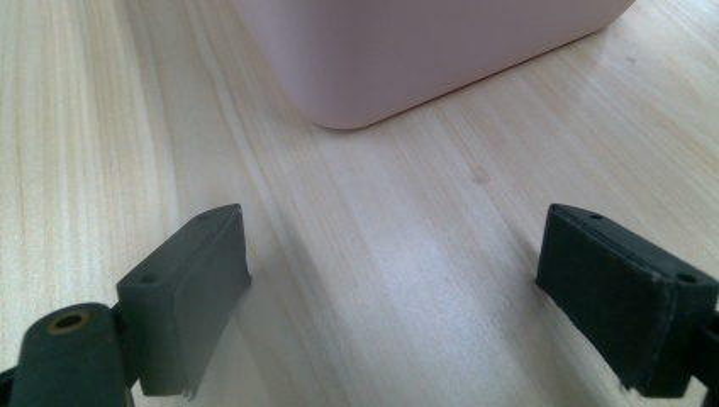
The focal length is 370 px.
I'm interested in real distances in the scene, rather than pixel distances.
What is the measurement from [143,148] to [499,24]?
0.404 ft

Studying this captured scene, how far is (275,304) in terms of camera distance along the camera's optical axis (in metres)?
0.100

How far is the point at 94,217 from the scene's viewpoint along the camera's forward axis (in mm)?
113

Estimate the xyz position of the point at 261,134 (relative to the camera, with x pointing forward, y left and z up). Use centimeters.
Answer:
(12.8, 3.4, 2.4)

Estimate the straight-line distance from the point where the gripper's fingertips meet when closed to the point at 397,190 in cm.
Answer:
1.1

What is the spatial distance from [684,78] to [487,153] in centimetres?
8.7

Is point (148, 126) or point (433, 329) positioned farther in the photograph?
point (148, 126)

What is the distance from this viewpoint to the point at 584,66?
140 millimetres

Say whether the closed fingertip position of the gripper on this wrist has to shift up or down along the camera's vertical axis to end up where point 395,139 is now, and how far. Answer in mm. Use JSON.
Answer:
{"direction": "up", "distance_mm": 28}

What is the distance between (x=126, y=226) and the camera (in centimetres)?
11.1

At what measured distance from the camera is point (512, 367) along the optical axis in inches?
3.60

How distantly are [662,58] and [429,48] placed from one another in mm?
105

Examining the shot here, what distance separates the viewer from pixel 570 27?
0.136 meters

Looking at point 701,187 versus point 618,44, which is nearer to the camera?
point 701,187

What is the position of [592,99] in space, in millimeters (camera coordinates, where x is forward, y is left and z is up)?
(133, -85, 38)

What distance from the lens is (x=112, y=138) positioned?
5.03 inches

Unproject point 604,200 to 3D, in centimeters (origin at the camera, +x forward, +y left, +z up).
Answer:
(11.3, -7.6, 0.1)

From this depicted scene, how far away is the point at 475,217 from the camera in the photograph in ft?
0.362

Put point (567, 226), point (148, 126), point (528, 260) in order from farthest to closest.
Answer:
point (148, 126) > point (528, 260) > point (567, 226)

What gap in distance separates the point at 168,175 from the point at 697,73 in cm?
19.5

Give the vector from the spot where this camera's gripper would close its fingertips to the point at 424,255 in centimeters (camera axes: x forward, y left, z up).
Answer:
(-0.7, -1.0, -0.8)

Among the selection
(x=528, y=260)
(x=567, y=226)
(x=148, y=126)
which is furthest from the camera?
(x=148, y=126)

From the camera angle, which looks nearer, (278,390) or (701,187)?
(278,390)

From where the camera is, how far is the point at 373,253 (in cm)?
10.6

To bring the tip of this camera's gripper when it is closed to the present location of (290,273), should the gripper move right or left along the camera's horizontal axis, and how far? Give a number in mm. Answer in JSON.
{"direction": "left", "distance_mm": 28}

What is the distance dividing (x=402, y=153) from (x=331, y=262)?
43mm

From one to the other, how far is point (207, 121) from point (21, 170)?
0.062 meters
